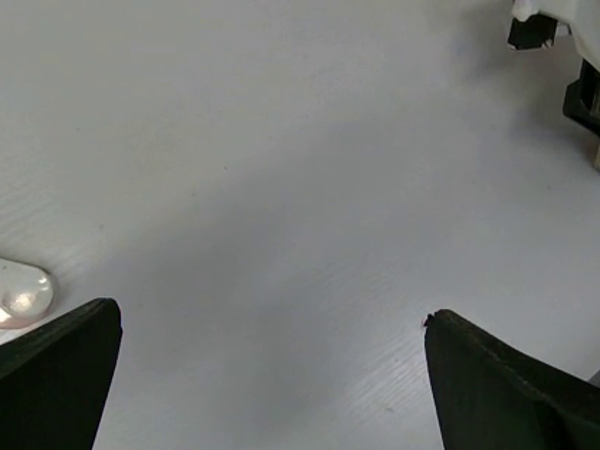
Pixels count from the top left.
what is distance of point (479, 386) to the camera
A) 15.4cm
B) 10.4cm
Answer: B
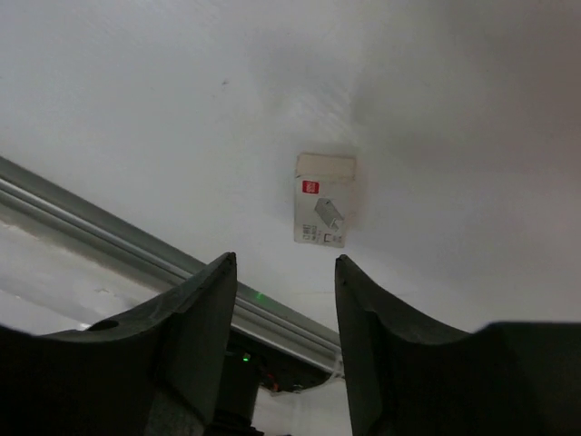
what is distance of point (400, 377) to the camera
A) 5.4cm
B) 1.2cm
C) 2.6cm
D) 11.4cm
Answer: A
